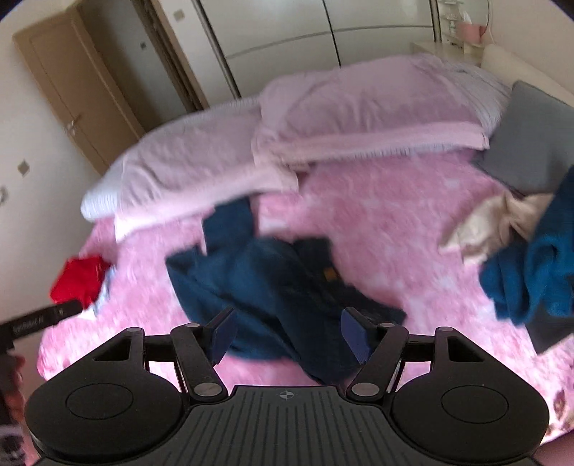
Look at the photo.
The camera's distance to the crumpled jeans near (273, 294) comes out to 23.9 inches.
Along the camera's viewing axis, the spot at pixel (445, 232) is 22.9 inches out.
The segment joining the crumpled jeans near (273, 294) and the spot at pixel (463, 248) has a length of 18.5 inches.
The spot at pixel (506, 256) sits 17.7 inches from the camera.
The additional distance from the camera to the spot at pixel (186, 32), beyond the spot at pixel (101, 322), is 33.2 inches.
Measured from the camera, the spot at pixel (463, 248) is 21.0 inches away.
